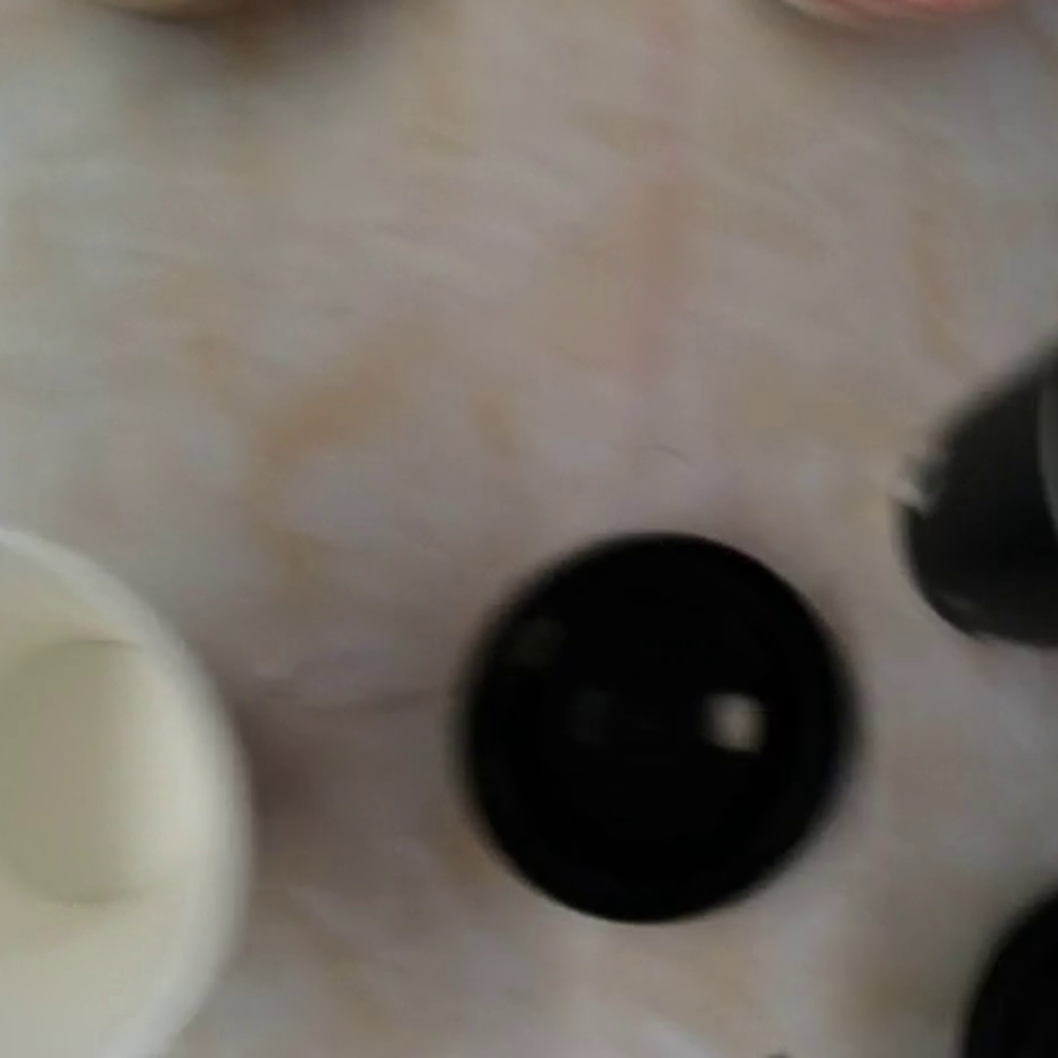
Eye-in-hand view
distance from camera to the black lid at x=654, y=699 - 10.7 inches
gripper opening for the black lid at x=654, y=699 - 3.6 inches
